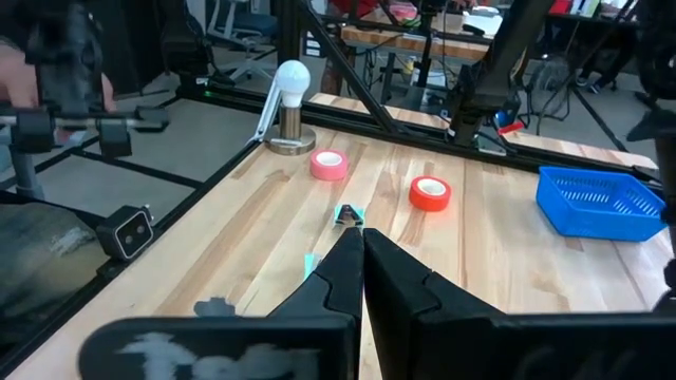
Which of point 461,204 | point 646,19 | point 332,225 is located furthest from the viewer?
point 461,204

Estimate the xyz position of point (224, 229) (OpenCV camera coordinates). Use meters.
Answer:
(-0.147, 0.054, 0.453)

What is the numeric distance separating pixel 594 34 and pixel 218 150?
3.658 meters

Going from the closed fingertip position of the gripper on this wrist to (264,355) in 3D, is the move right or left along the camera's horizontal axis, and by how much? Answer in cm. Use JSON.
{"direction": "left", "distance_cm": 1.8}

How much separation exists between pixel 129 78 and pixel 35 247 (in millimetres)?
2912

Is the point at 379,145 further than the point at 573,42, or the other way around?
the point at 573,42

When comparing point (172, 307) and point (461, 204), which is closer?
point (172, 307)

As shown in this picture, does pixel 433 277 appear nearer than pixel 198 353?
No

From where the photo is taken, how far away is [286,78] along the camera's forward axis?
57.3 centimetres

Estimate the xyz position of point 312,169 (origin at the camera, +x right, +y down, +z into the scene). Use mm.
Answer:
(-40, -32, 573)

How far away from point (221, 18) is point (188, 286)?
3033mm

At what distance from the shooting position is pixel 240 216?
18.71 inches

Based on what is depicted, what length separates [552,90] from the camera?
3143 millimetres

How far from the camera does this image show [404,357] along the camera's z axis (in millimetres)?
69

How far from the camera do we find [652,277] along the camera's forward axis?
44.2cm

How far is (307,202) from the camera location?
1.688ft

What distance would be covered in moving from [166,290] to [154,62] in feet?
10.599

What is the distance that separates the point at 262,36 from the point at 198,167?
1.494 meters

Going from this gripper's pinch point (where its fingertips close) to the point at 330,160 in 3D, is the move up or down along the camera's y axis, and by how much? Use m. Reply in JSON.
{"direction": "up", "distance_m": 0.064}

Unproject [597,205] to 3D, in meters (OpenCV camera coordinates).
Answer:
(0.427, 0.028, 0.558)

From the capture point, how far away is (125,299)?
35.5 cm

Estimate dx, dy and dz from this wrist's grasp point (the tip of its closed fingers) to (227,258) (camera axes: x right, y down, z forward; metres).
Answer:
(-0.141, 0.065, 0.305)

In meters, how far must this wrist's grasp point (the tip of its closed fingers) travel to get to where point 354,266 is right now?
0.031

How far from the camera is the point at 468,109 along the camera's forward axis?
626mm

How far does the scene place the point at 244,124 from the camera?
2.595m

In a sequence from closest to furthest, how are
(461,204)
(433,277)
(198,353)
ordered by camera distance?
(198,353), (433,277), (461,204)

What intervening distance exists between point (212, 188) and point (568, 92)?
12.239ft
